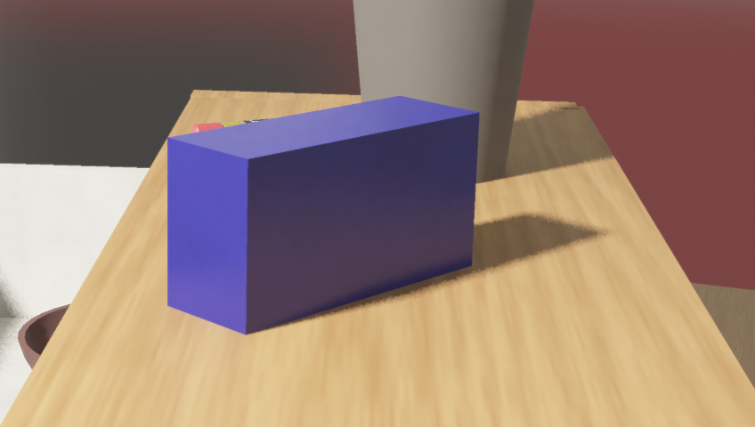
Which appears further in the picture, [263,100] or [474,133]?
[263,100]

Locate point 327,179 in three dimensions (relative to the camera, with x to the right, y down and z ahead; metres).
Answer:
(-0.015, -0.010, 0.474)

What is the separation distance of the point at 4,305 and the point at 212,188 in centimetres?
37.3

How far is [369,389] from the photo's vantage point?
1.394 ft

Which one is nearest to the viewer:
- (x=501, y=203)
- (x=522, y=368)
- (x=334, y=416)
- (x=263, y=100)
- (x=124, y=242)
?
(x=334, y=416)

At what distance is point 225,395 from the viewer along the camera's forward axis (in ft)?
1.370

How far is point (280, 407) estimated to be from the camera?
1.347 ft

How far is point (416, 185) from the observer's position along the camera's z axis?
0.505m

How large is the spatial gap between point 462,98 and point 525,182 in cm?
4.7

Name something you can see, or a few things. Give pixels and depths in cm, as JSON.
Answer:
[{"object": "block", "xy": [318, 209], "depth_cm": 47.4}]

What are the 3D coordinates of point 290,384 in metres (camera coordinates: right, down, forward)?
(-0.023, 0.045, 0.426)

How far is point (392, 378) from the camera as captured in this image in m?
0.433

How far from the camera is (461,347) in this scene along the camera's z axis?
1.504 ft

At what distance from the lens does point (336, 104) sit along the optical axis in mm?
785

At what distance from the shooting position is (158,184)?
2.049 ft

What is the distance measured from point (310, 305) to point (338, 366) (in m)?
0.043

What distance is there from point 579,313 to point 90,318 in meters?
0.147

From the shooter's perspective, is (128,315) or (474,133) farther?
(474,133)
